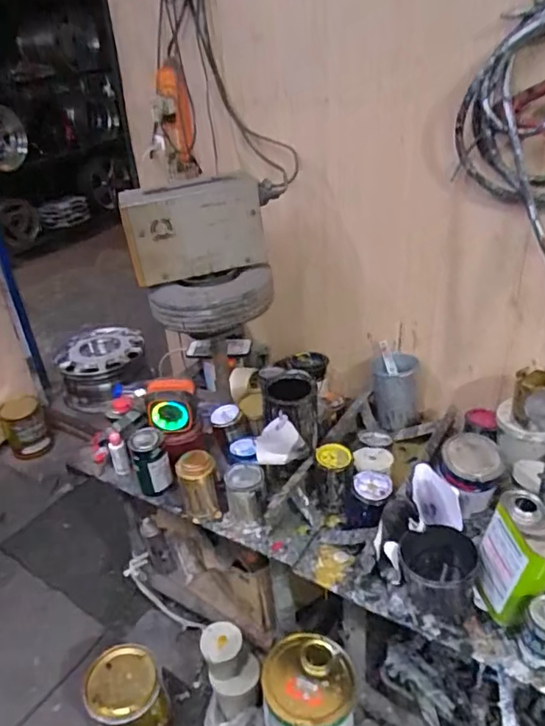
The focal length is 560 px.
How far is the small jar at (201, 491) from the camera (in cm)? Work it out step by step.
Endpoints: (192, 450), (204, 523)
Real size: about 14.6 cm
Size in pixels = sqrt((204 - 192)^2 + (523 - 450)^2) = 74 px
Depth = focal length * real size / size in pixels = 560 * 14.6 / 74 = 110.5 cm
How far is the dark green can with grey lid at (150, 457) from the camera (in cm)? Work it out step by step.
Endpoints: (141, 428), (160, 496)
Real size: about 14.8 cm
Size in pixels = sqrt((160 - 141)^2 + (496 - 428)^2) = 71 px
Depth = focal length * real size / size in pixels = 560 * 14.8 / 71 = 116.7 cm
